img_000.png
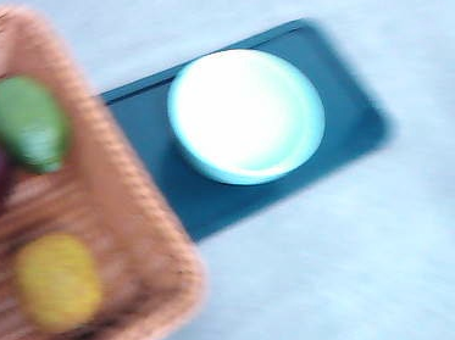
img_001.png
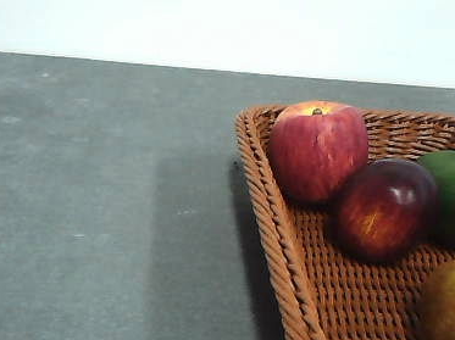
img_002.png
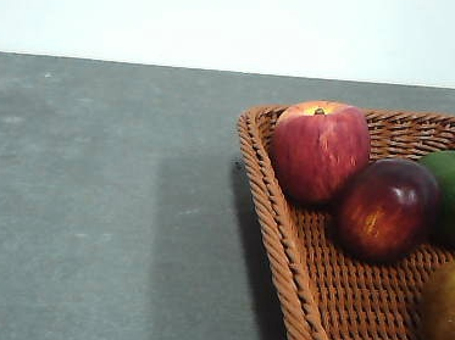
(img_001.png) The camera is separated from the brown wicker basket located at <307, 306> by 23 centimetres.
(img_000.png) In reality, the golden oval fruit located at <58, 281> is 6 centimetres wide.
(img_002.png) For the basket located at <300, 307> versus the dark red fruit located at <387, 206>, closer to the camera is the basket.
